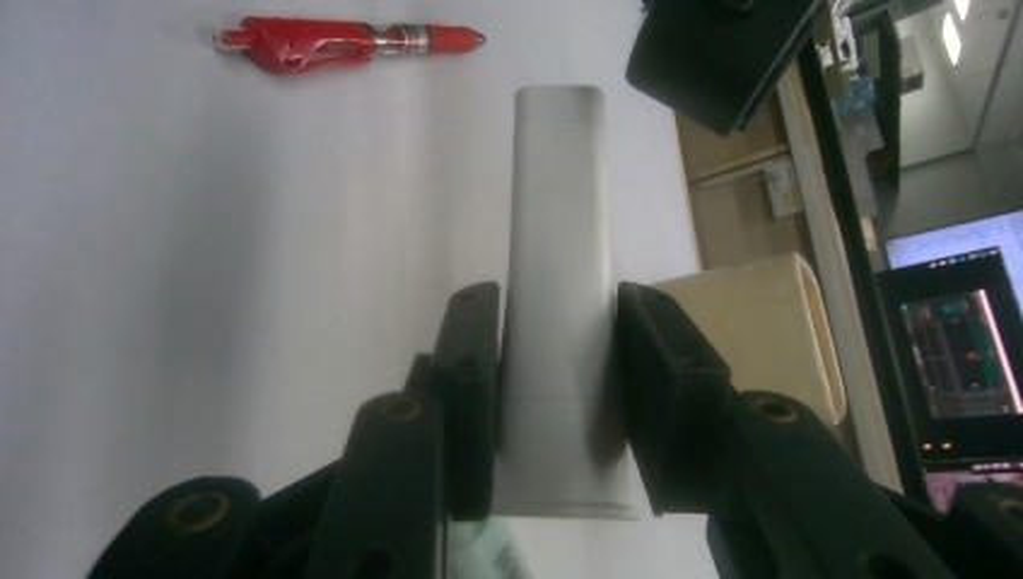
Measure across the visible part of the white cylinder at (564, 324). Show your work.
True span ≈ 7.1 cm
Endpoints: (564, 88), (564, 515)
Span in pixels = 515 - 88 = 427 px
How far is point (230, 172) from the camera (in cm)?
14.5
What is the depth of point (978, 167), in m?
2.89
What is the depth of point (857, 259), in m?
1.18
